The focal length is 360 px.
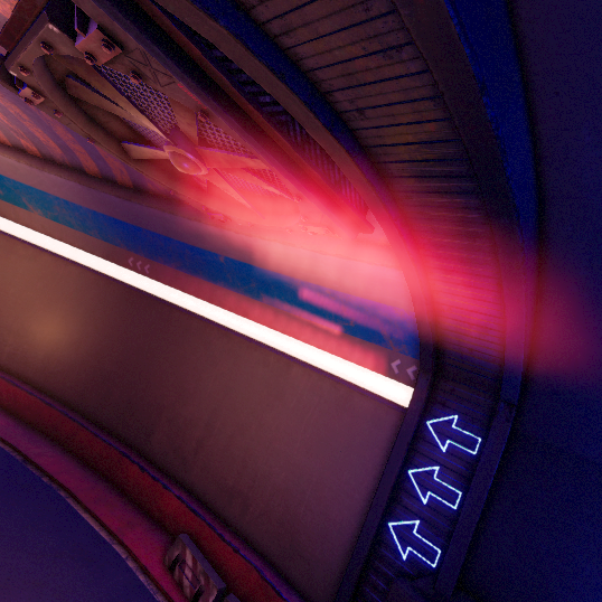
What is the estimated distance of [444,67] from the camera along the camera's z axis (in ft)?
10.5

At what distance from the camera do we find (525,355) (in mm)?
7252

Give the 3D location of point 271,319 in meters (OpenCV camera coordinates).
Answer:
(-1.08, 0.74, 13.89)

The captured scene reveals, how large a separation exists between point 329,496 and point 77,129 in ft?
38.4

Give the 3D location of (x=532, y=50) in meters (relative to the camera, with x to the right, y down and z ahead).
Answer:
(2.34, -2.51, 3.56)

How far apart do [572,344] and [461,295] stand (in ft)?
7.67

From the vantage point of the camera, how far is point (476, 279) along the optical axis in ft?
23.0

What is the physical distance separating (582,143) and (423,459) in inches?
311

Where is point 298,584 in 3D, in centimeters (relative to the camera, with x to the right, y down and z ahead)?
(-5, 871, 1066)

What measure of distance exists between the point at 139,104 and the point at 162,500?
1326cm

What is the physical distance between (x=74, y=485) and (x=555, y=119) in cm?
1785

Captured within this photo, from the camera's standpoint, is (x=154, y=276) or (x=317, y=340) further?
(x=154, y=276)

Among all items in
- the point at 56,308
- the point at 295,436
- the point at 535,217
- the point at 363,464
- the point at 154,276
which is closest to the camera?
the point at 535,217

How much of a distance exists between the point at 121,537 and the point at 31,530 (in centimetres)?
255

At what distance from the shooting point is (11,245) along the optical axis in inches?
789

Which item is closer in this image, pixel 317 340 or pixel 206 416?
pixel 317 340

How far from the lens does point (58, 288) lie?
19.1 meters

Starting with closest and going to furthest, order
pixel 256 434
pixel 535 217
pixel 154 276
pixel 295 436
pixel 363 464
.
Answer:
pixel 535 217 → pixel 363 464 → pixel 295 436 → pixel 256 434 → pixel 154 276

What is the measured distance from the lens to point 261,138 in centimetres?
543

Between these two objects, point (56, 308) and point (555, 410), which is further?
point (56, 308)

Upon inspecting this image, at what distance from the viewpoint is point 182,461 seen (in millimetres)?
14473

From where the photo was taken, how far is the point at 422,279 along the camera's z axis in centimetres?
776

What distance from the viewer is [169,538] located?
12.9 m
